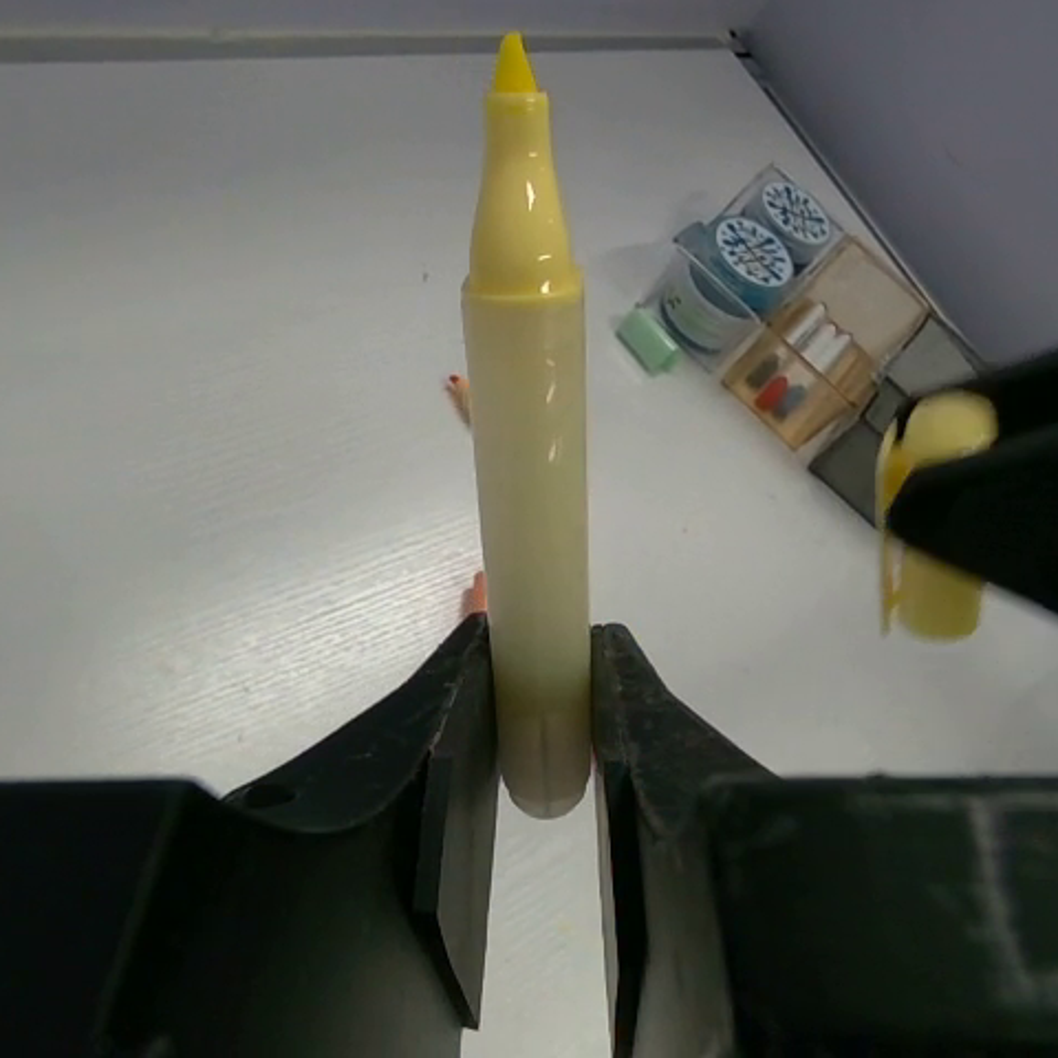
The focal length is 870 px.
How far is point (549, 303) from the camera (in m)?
0.095
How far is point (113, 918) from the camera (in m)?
0.032
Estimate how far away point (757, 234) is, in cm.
57.7
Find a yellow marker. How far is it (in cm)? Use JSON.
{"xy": [523, 296], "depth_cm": 9.4}
